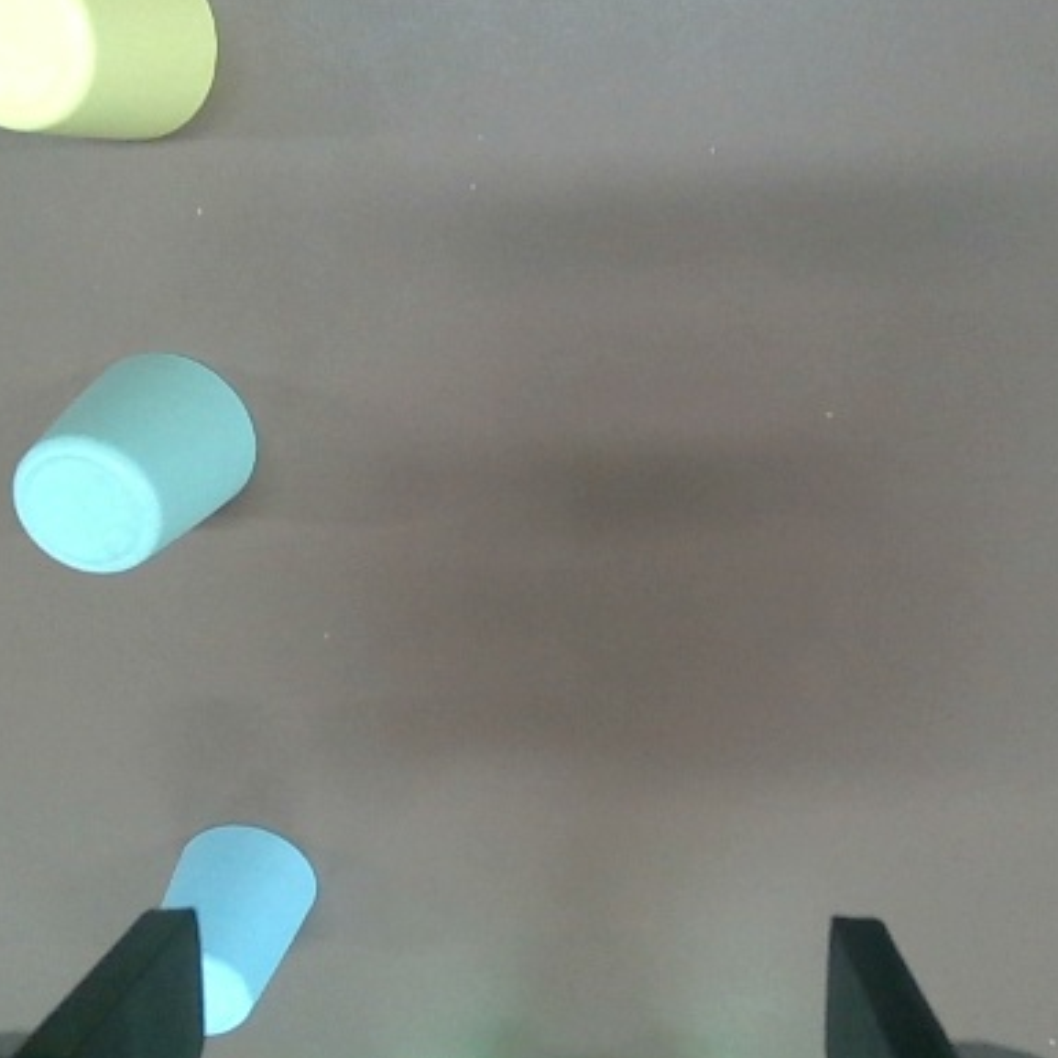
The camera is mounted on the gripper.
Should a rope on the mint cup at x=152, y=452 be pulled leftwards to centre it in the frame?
no
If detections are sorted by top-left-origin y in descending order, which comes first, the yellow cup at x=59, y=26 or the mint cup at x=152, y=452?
the mint cup
